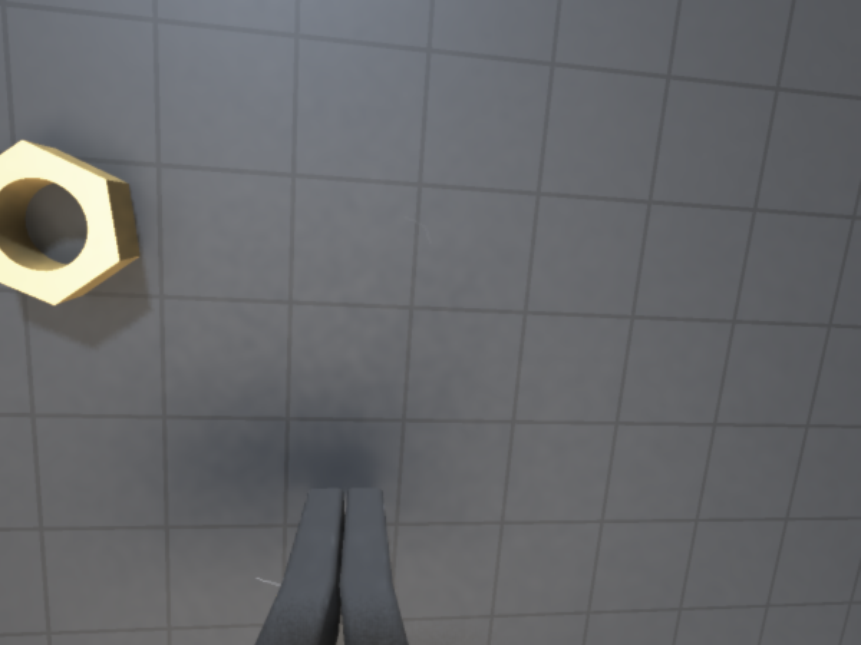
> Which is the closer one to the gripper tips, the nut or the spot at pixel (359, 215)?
spot at pixel (359, 215)
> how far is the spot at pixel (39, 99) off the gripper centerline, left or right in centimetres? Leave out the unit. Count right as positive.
-5.8
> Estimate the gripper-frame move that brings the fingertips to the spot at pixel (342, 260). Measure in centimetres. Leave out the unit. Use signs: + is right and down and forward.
(-0.1, -4.8, 3.0)
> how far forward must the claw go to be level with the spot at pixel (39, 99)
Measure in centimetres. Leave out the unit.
3.3
